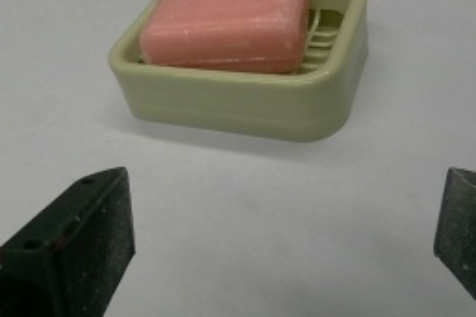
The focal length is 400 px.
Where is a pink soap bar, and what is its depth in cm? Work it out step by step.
Position in the image: (228, 19)
Opposite edges: (147, 21), (306, 21)
Size in pixels = 306 - 147 = 159 px
True size: about 7.5 cm
Distance = focal length * true size / size in pixels = 400 * 7.5 / 159 = 18.9 cm
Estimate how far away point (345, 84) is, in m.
0.177
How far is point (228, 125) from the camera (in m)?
0.196
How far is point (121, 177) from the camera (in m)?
0.090
